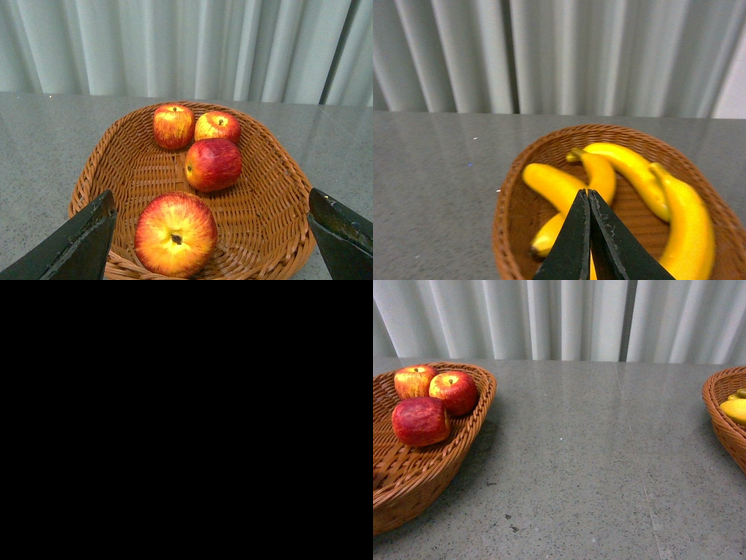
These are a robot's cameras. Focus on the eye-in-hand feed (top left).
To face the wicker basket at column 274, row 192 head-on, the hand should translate 3.7 inches right and 4.6 inches down.
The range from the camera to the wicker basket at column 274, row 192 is 10.7 inches.
